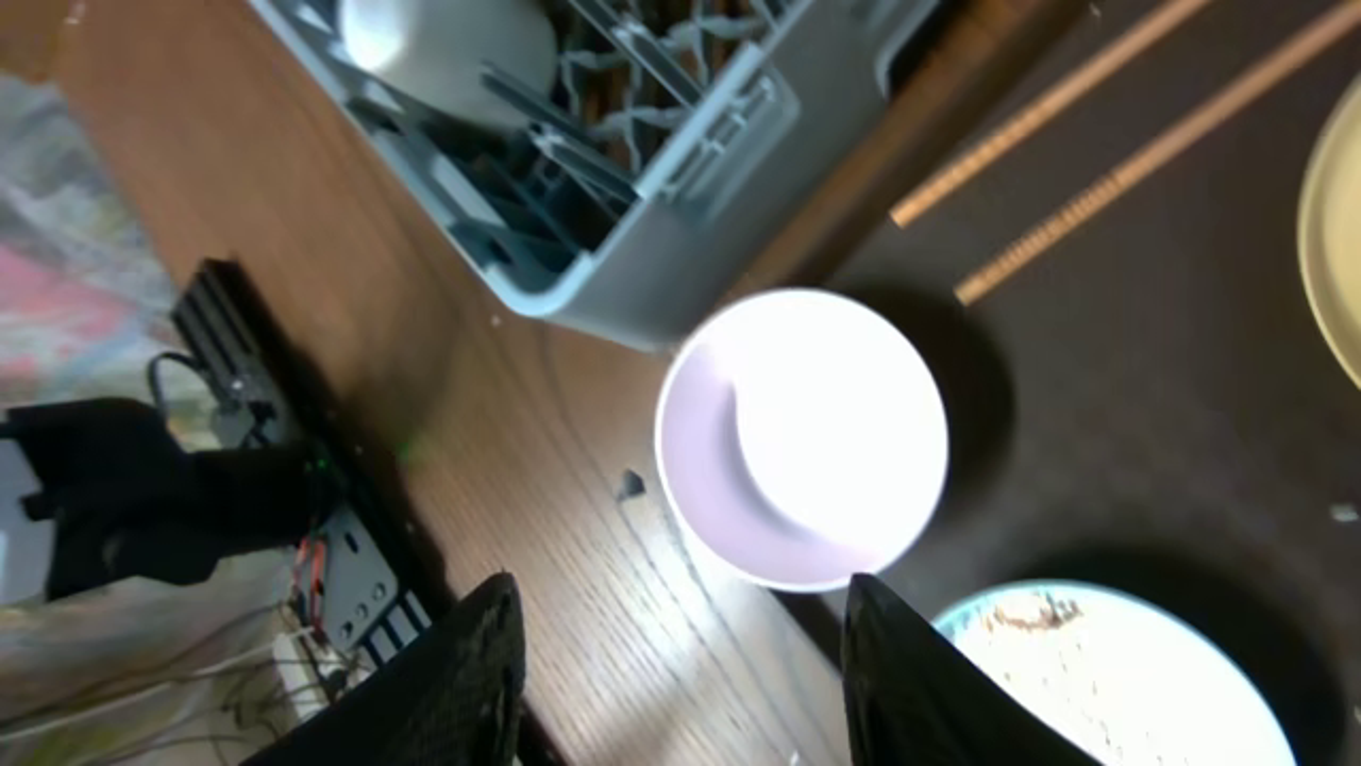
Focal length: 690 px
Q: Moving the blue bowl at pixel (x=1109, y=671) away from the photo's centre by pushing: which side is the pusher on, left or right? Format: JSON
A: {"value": "left"}
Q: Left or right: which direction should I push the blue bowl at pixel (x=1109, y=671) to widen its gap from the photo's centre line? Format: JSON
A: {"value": "right"}
